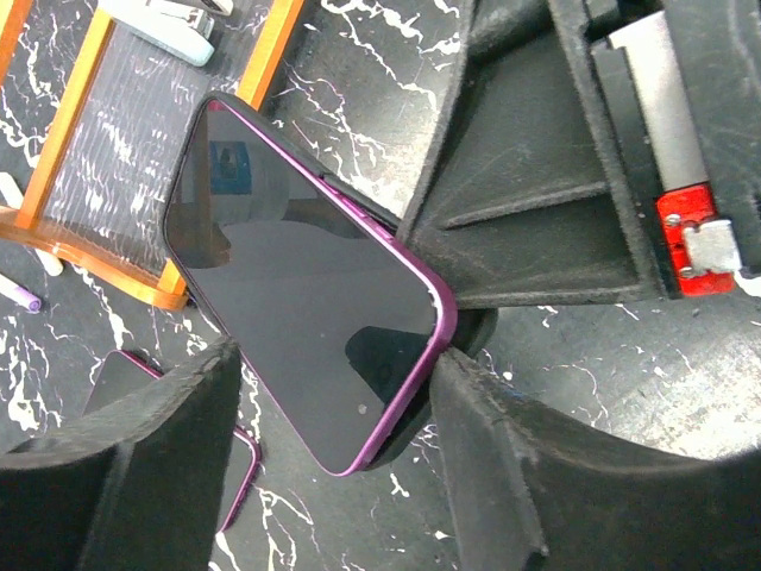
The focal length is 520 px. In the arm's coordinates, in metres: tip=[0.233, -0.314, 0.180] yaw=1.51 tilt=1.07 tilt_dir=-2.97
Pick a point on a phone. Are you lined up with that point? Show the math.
Phone: at (304, 299)
Where the gripper would land if lowered vertically: (335, 351)
Offset right in the image ≈ -0.012 m
Offset up in the image ≈ 0.016 m
Image right, in the arm's axes = (cos(yaw), sin(yaw)) = (cos(1.51), sin(1.51)) = (0.061, 0.998)
Image up, in the arm's axes = (-sin(yaw), cos(yaw)) = (-0.998, 0.061)
Move = offset right × image right + offset up × image up = -0.012 × (0.061, 0.998) + 0.016 × (-0.998, 0.061) = (-0.017, -0.011) m
Target = tip + move = (0.233, -0.314) + (-0.017, -0.011) = (0.216, -0.325) m
Distance to move = √((-0.017)² + (-0.011)²) = 0.02025 m
Lined up (within 0.02 m)? 0.02025 ≥ 0.02, so no
